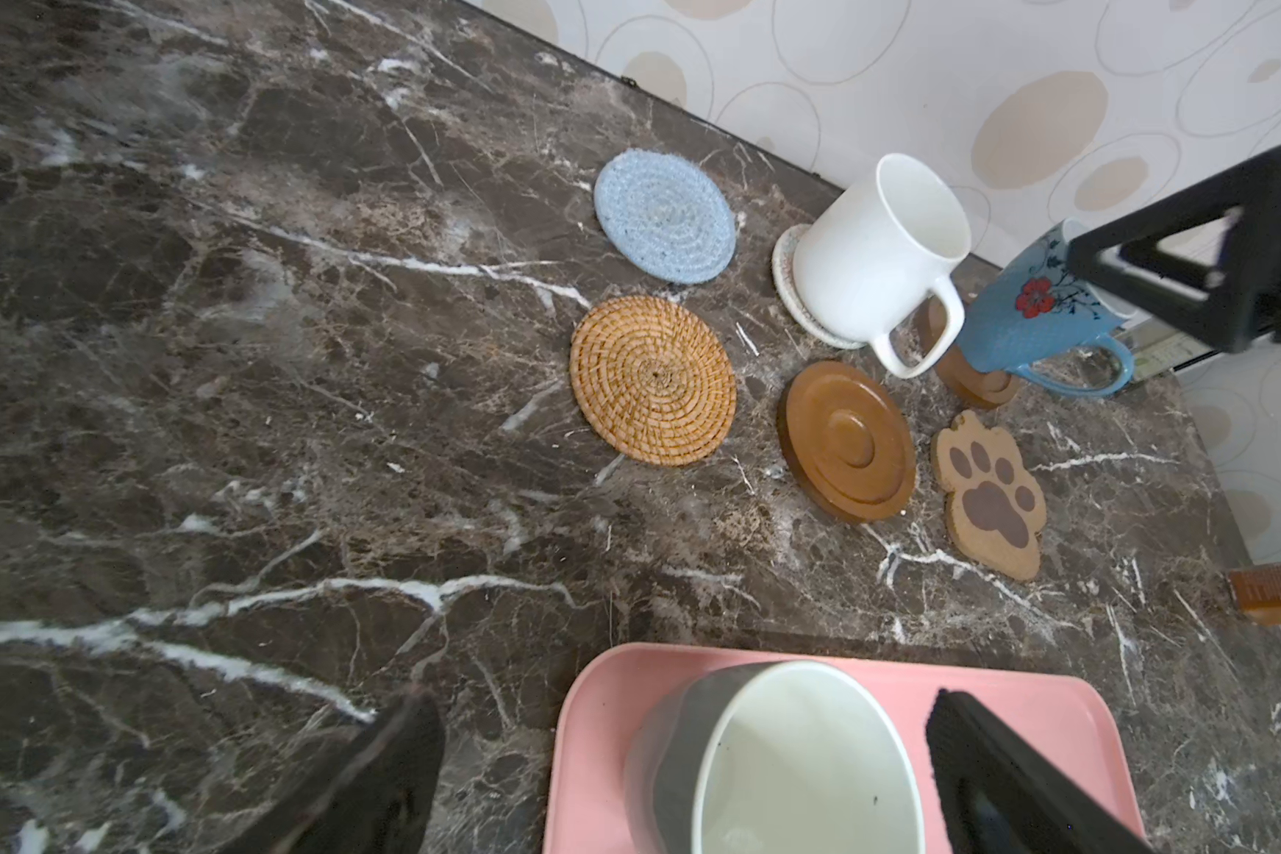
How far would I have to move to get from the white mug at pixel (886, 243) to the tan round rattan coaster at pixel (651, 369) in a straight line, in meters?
~0.163 m
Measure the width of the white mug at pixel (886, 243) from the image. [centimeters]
Around 11.3 cm across.
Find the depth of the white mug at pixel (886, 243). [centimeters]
30.6 cm from the camera.
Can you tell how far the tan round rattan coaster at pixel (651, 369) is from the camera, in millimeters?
Estimated at 297 mm.
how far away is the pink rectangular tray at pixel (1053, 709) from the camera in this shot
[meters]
About 0.335 m from the camera.
